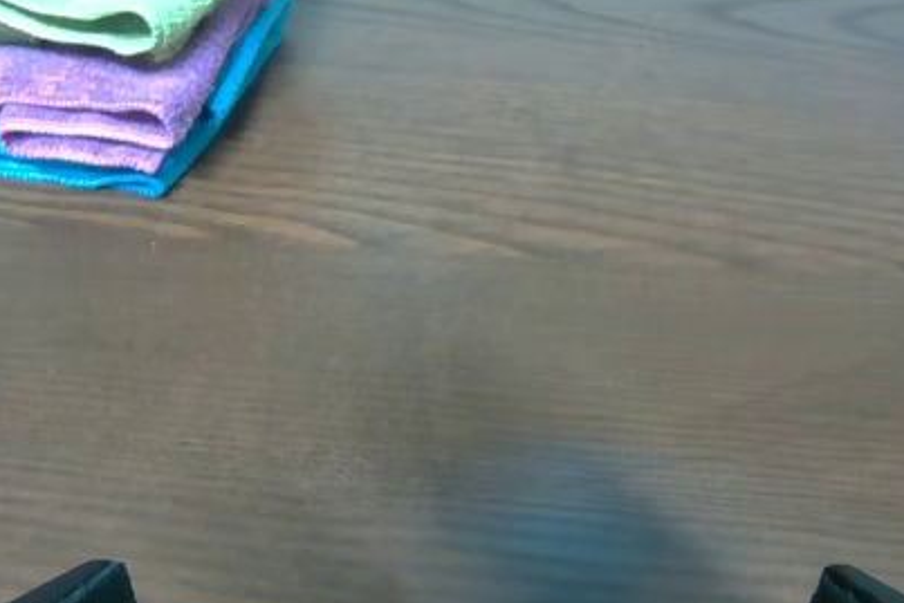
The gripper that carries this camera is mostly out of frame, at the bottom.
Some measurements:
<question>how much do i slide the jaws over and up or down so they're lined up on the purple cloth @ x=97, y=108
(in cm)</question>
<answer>left 15.3 / up 2.8</answer>
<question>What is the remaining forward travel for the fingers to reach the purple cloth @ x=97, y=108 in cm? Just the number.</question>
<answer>24.1</answer>
